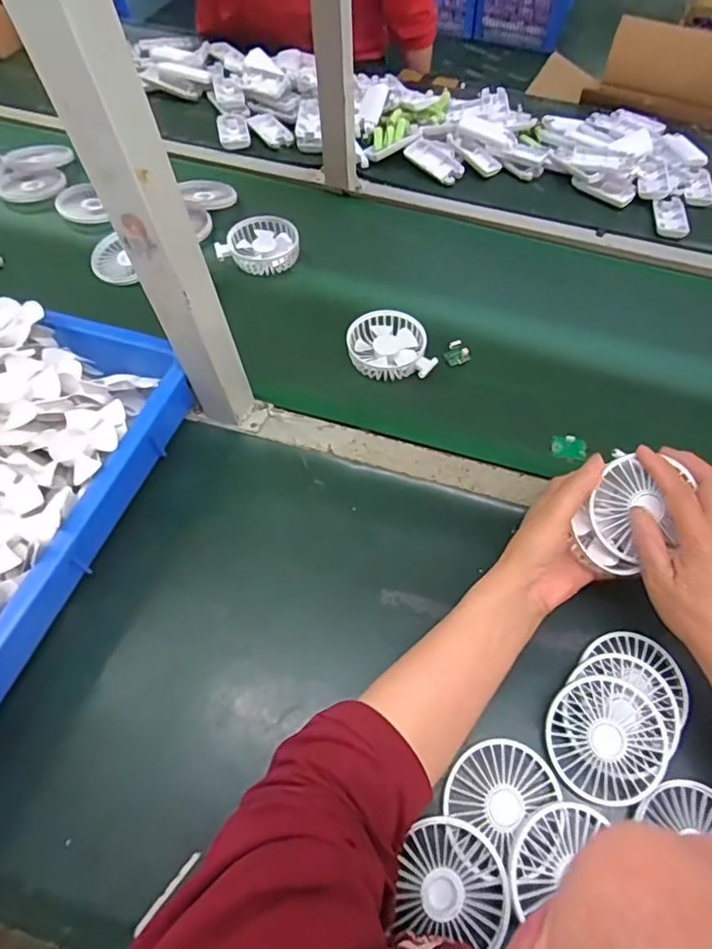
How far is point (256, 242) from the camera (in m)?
0.710
